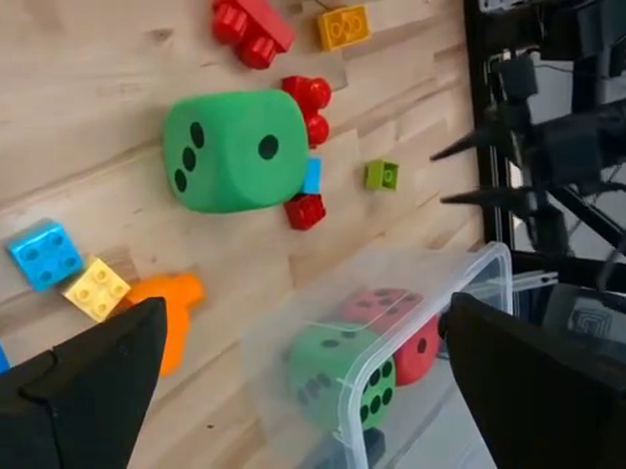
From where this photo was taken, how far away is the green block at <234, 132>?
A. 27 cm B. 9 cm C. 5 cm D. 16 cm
A
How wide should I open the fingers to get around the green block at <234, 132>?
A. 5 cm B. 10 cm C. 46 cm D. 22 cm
B
